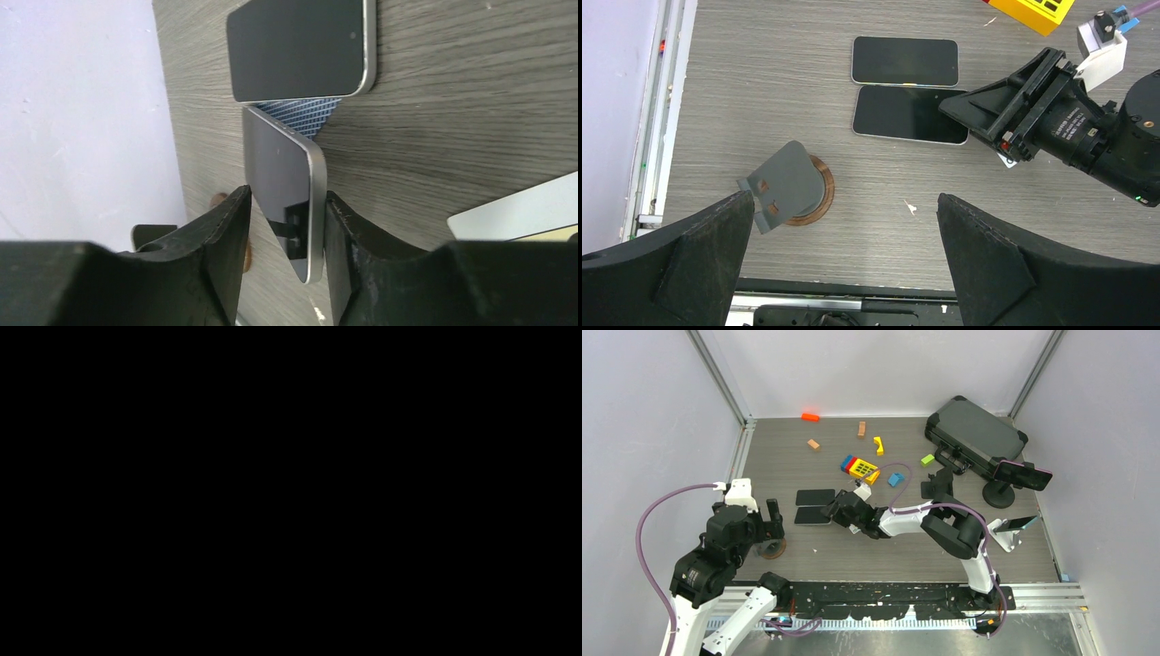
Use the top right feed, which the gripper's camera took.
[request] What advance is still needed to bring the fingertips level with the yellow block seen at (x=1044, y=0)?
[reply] It's 13.9 inches.
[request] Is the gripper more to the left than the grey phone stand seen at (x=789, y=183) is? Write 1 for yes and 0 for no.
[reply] 0
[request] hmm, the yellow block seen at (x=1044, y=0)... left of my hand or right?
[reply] Right, judging by the image.
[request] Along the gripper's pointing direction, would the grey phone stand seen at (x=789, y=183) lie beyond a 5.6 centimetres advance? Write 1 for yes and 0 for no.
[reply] 1
